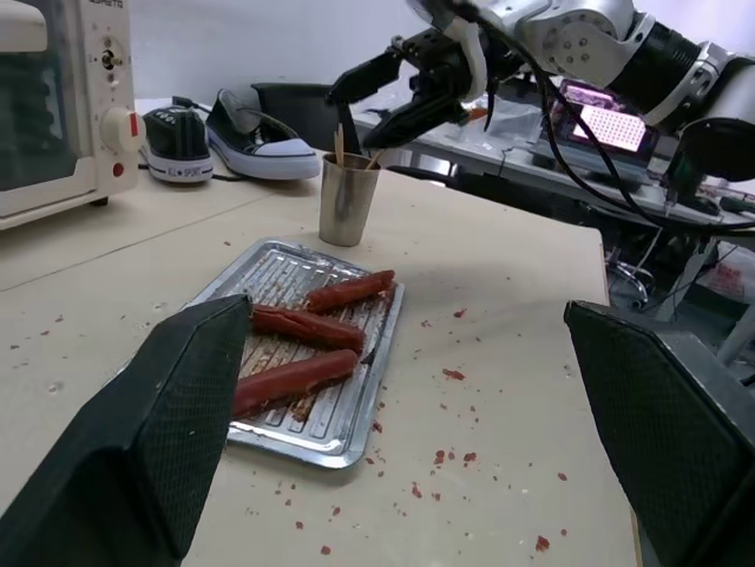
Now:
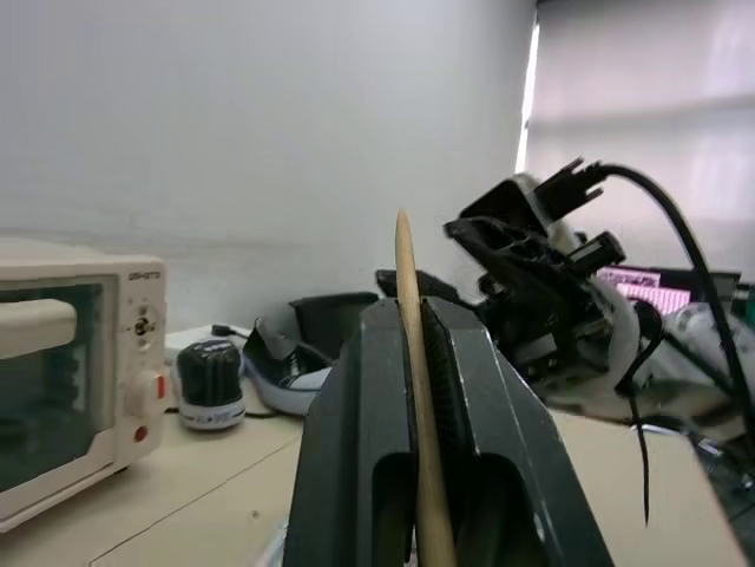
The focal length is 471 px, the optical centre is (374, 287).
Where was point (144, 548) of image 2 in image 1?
[136, 253]
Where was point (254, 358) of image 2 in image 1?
[217, 129]
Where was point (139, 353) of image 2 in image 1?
[109, 88]
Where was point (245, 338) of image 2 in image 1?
[208, 112]
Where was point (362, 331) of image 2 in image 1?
on the gripper
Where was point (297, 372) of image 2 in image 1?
[262, 142]
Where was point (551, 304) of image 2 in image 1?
moved
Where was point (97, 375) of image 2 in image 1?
[70, 101]
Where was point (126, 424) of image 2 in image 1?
[104, 157]
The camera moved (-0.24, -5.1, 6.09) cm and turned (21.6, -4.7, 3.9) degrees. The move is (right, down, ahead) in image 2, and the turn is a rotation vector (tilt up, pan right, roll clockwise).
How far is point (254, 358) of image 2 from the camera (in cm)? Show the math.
Same point in image 1: (217, 129)
Lens distortion: small
With the camera's turn undone = (217, 129) rotated by (-21.6, 4.7, -3.9) degrees = (262, 322)
Parallax in y = 322 - 358 = -36 px
Pixels from centre = 322 - 287 = 35 px
Depth = (focal length * move down - pixels from centre * move ahead) / parallax = (471 * (-5.1) - 35 * 6.09) / (-36) = (-2402.1 - 213.15) / (-36) = -2615.25 / (-36) = 72.6 cm
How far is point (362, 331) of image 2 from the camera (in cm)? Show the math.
Same point in image 1: it moves with the camera, so can't triangulate
Estimated depth ≈ 7.7 cm
